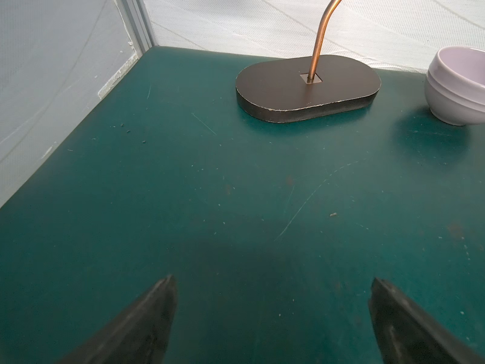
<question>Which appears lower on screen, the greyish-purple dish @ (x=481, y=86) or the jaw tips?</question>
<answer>The jaw tips.</answer>
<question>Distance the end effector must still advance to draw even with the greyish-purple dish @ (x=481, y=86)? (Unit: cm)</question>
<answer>17.2 centimetres.</answer>
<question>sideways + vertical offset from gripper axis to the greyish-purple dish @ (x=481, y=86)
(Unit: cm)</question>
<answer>22.2 centimetres to the right / 7.0 centimetres up.</answer>
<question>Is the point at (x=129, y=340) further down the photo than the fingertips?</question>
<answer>Yes.</answer>
